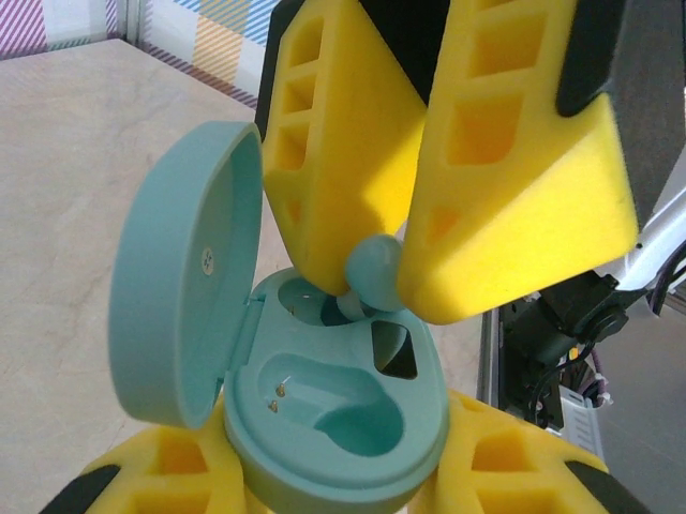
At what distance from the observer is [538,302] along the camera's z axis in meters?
0.47

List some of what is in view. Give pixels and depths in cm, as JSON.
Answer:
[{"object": "charging case", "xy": [183, 278], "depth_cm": 5.2}]

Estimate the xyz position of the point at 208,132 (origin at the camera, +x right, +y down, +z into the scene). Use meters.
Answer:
(-0.020, -0.020, 0.066)

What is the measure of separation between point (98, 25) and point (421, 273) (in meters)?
0.86

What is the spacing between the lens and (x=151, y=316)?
0.05m

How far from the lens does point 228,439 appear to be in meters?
0.07

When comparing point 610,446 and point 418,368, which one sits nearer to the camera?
point 418,368

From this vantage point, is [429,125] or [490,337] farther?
[490,337]

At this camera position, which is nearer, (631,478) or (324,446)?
(324,446)

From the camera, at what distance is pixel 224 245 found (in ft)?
0.25

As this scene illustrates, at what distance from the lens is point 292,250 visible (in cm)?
8.8

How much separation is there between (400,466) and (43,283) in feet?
1.25

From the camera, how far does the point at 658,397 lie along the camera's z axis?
0.53 meters

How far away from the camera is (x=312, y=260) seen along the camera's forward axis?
0.09 metres

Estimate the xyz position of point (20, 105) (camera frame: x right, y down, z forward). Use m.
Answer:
(-0.377, -0.182, 0.496)

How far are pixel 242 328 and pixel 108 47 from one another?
782 mm

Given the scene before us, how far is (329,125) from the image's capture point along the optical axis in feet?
0.28

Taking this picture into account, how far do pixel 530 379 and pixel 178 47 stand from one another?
0.79m
